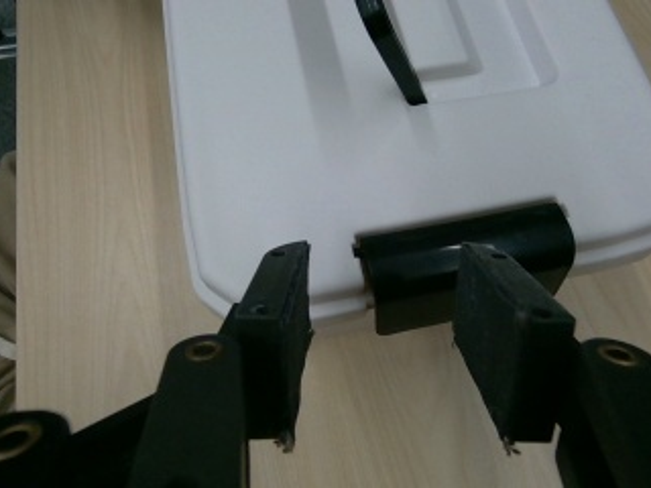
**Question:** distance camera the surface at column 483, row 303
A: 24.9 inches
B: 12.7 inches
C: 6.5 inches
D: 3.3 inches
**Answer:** D

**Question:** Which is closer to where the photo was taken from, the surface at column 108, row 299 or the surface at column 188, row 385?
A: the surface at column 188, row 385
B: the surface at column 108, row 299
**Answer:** A

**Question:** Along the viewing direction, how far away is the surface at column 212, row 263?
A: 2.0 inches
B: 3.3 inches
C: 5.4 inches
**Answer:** C

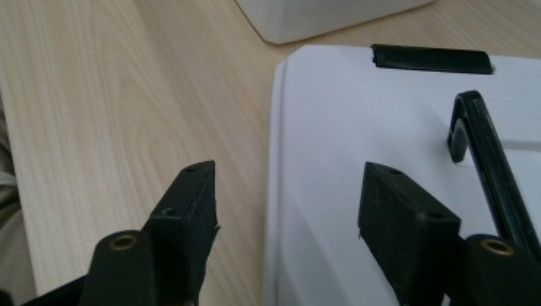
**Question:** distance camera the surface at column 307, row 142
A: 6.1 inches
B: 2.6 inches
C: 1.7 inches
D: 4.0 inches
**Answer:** A

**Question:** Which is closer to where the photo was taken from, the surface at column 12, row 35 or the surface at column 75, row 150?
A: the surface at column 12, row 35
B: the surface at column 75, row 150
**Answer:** B

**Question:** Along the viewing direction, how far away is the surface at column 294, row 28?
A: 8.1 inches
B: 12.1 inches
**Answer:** A

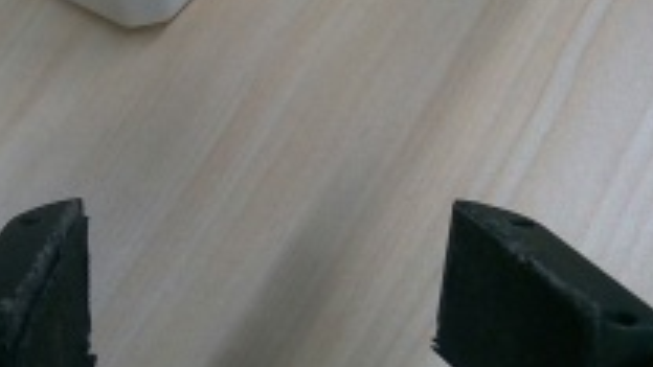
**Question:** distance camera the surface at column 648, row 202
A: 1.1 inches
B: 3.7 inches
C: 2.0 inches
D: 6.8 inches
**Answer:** D

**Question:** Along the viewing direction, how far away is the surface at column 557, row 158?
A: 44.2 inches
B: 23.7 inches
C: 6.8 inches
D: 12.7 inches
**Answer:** C

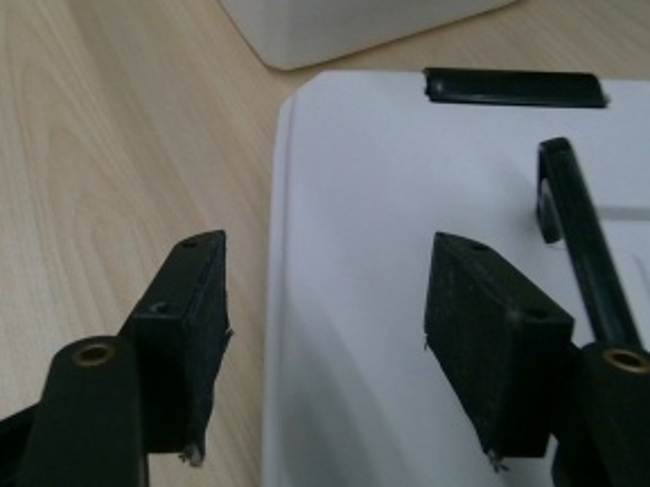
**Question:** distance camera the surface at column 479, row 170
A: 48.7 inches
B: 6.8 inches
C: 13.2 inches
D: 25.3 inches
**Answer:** B

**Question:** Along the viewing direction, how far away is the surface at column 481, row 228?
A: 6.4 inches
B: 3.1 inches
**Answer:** A

